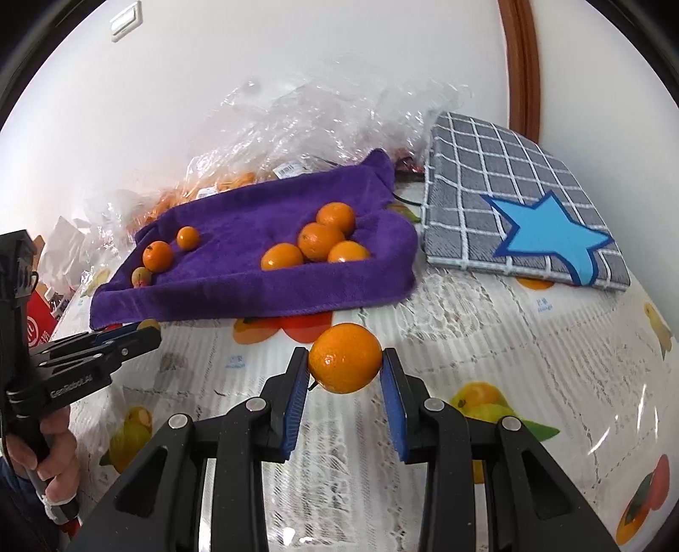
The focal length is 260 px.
Q1. In a right-to-left scan of the image, is the blue star met after or before the midpoint?
A1. Before.

Q2. After spinning the image half a turn, is the blue star on the left-hand side?
A2. Yes.

Q3. If I tell someone to run a cable straight from the camera to one object, which needs less cable, the blue star or the orange located at <345, 357>?
A3. The orange.

Q4. Scanning the photo bottom row first and moving up, which gets encountered earlier, the orange located at <345, 357> or the blue star?
A4. The orange.

Q5. Sorting items by how far they are from the camera, farthest first, does the orange located at <345, 357> come after the blue star?
A5. Yes.

